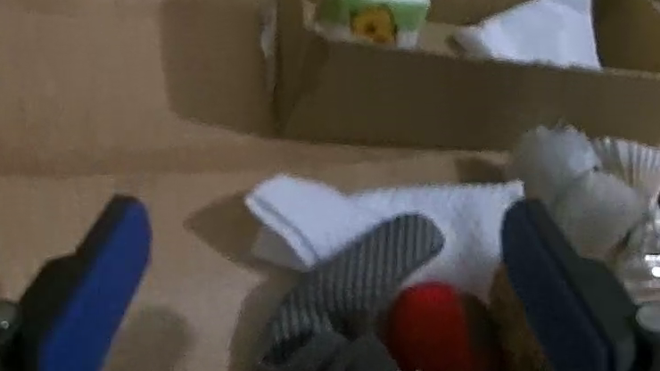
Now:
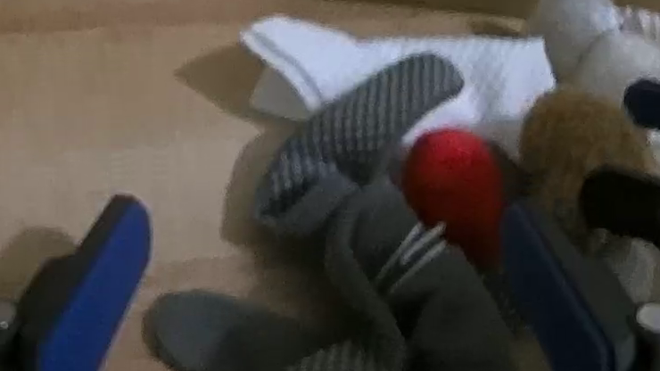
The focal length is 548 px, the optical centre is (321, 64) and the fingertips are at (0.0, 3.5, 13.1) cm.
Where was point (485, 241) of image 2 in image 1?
out of view
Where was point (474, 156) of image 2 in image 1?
[448, 313]
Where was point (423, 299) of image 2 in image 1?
out of view
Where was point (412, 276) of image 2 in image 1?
out of view
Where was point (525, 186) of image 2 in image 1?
[495, 333]
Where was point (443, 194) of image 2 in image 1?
[420, 346]
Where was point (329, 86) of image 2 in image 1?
[323, 245]
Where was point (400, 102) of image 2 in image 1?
[385, 265]
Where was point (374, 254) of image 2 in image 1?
out of view
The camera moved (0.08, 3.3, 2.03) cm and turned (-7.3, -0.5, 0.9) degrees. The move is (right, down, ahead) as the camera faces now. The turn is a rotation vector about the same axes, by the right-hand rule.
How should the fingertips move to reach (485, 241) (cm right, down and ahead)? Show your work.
In image 1: out of view, so can't triangulate
Estimated depth ≈ 14.1 cm
Right of the camera ≈ 4.5 cm
Down from the camera ≈ 4.9 cm
From the fingertips = (right, down, depth) − fingertips = (4.5, 4.9, 14.1) − (0.0, 3.5, 13.1) = (4.5, 1.4, 1.0) cm
Between the fingers? maybe
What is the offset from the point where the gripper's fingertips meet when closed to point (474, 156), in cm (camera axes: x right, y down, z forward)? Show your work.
In image 1: (448, 313)
Lens distortion: too large to triangulate
Estimated depth ≈ 14.9 cm
Right of the camera ≈ 4.3 cm
Down from the camera ≈ 2.6 cm
From the fingertips = (right, down, depth) − fingertips = (4.3, 2.6, 14.9) − (0.0, 3.5, 13.1) = (4.3, -0.9, 1.8) cm
Between the fingers? no
